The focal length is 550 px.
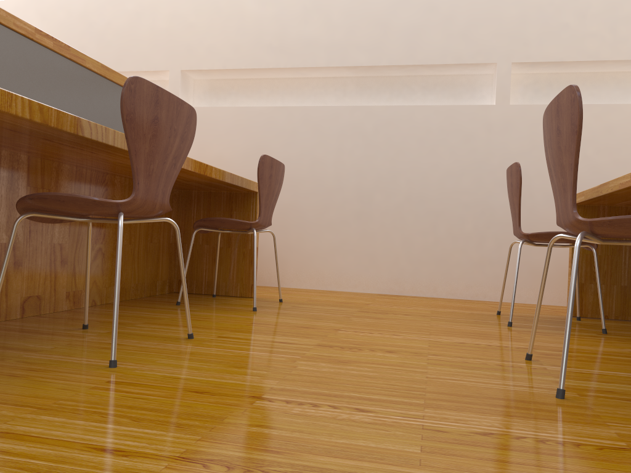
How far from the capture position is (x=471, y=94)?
11.8 feet

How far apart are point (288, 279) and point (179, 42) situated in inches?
71.9

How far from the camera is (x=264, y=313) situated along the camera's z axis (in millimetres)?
2301

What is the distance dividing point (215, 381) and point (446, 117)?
106 inches

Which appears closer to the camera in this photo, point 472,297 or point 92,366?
point 92,366

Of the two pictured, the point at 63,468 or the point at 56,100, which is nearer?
the point at 63,468

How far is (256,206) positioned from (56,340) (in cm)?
148

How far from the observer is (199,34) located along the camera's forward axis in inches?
149

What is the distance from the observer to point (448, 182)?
11.2 ft

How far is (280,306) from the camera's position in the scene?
2568mm

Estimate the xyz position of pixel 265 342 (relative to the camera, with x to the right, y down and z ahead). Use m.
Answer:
(-0.15, 0.32, 1.65)

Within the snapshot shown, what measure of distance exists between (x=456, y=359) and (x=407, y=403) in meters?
0.49

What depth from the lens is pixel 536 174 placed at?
3303 millimetres

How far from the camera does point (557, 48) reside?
10.8ft

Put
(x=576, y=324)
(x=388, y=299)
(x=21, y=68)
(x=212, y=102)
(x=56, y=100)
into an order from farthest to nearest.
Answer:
(x=212, y=102)
(x=388, y=299)
(x=576, y=324)
(x=56, y=100)
(x=21, y=68)

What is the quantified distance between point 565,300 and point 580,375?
6.65 ft

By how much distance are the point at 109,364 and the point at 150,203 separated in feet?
1.43

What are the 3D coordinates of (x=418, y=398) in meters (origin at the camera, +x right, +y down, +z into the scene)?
(0.21, 0.33, 1.11)

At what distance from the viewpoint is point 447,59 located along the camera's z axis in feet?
11.3

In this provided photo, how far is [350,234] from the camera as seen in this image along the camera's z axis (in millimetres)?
3538

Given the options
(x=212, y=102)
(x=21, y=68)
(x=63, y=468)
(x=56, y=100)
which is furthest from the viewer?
(x=212, y=102)

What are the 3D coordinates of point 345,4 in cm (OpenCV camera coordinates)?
(20, -152, 358)

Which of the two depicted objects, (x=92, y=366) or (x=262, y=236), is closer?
(x=92, y=366)
